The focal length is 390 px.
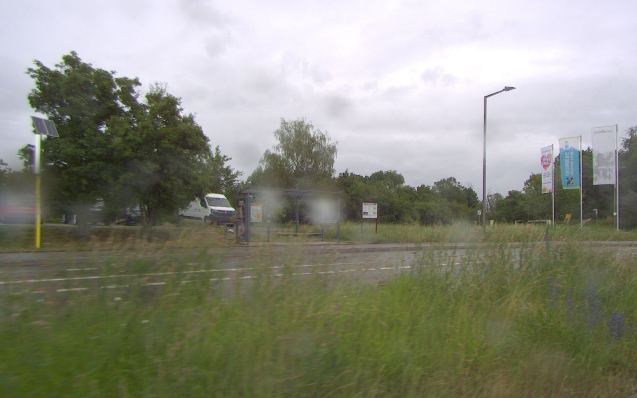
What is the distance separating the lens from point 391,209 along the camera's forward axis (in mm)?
39682

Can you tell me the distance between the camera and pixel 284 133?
44687 mm

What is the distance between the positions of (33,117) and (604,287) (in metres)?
15.8

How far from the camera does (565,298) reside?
4.20 m

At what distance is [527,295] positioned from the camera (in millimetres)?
4994

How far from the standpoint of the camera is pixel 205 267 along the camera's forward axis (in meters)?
3.39

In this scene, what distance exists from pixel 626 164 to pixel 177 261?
98.3 metres

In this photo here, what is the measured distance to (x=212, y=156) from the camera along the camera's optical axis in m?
35.7

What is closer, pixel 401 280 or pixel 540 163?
pixel 401 280

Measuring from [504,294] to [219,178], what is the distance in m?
33.4

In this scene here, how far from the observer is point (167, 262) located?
11.2ft

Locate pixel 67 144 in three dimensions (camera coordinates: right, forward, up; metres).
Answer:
(-8.76, 13.85, 1.81)

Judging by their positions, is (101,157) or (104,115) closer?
(101,157)

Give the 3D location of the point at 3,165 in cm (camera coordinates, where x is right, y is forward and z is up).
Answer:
(-2142, 2703, 212)

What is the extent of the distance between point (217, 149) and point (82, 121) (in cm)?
2135

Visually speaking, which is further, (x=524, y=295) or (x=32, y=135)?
(x=32, y=135)

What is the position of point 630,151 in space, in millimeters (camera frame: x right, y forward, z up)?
(62528, 76676, 9104)

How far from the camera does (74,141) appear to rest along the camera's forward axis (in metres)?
14.5

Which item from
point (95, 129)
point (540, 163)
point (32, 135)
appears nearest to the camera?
point (32, 135)

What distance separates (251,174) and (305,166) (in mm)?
10550

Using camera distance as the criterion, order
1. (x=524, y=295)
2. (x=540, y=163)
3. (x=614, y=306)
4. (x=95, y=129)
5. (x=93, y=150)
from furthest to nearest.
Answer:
(x=540, y=163) > (x=95, y=129) > (x=93, y=150) > (x=524, y=295) > (x=614, y=306)

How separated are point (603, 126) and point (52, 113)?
3287 centimetres

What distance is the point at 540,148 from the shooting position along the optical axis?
35504 mm
